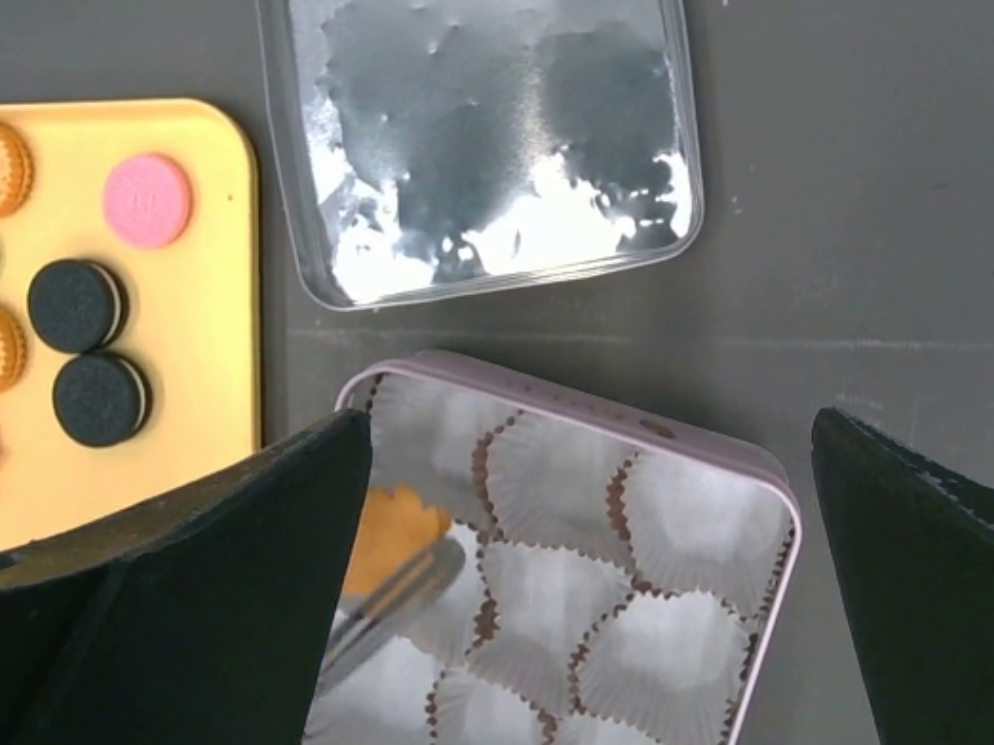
The gripper tips — how far from the round dotted orange cookie seen at <14, 154>, in inches? Answer in a sentence.
The fingertips are 14.4 inches from the round dotted orange cookie seen at <14, 154>.

How much lateral travel brings the tool tip in line with the yellow plastic tray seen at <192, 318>, in inches? Tell me briefly.
Best guess: 7.7 inches to the left.

Align with the pink cookie seen at <149, 198>: left or right? Tell me briefly.
The pink cookie seen at <149, 198>? left.

